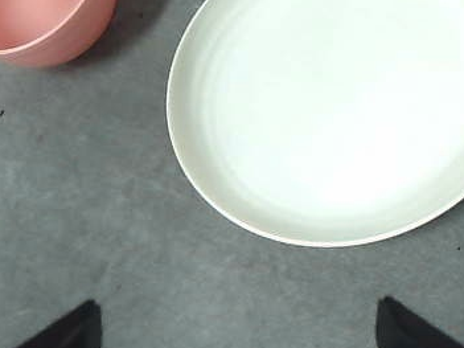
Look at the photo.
Question: Operator question: is the white plate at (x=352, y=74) on the right of the gripper? Write 1 for yes and 0 for no.
Answer: 1

Question: how far is the white plate in front of gripper along the direction its pointing
Answer in centimetres.
Answer: About 24.4 centimetres.

